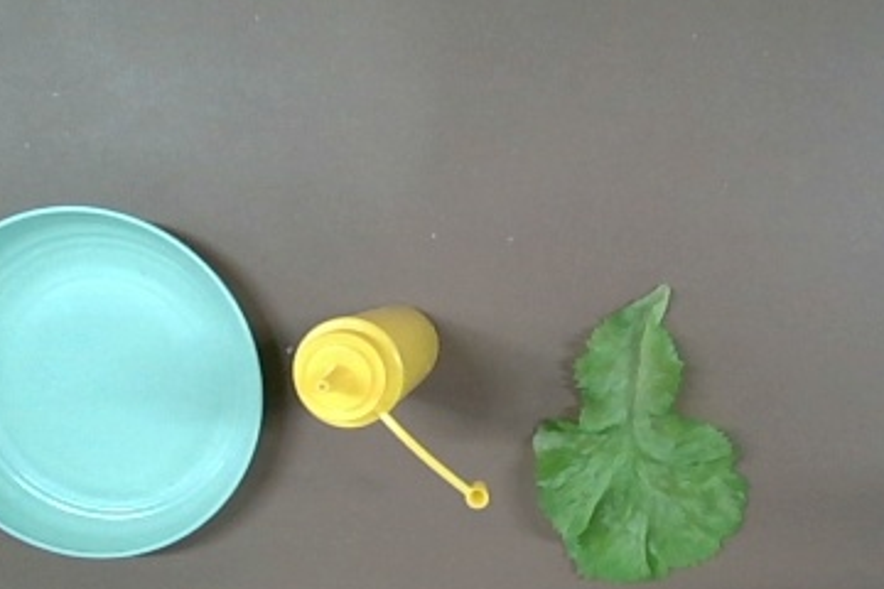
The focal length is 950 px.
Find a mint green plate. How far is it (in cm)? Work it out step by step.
Pixel: (87, 381)
Edge pixels: (85, 207), (85, 558)
Apparent size = 558 - 207 = 351 px
Real size ≈ 19.9 cm
Depth = focal length · real size / apparent size = 950 · 19.9 / 351 = 53.9 cm
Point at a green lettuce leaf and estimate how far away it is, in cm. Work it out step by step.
Pixel: (634, 467)
Edge pixels: (585, 349), (675, 567)
Apparent size = √((675 - 585)² + (567 - 349)²) = 236 px
Real size ≈ 13.9 cm
Depth = focal length · real size / apparent size = 950 · 13.9 / 236 = 56.0 cm
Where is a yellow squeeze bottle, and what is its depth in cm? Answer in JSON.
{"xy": [364, 366], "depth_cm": 39.6}
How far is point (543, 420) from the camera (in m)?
0.55
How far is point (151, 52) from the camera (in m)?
0.52
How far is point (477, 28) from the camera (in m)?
0.51
